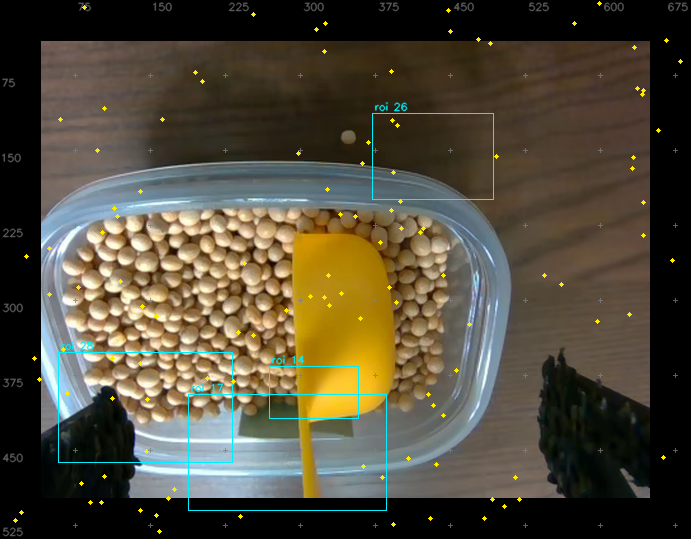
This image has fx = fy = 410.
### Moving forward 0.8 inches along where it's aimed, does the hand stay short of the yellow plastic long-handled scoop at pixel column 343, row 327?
Yep.

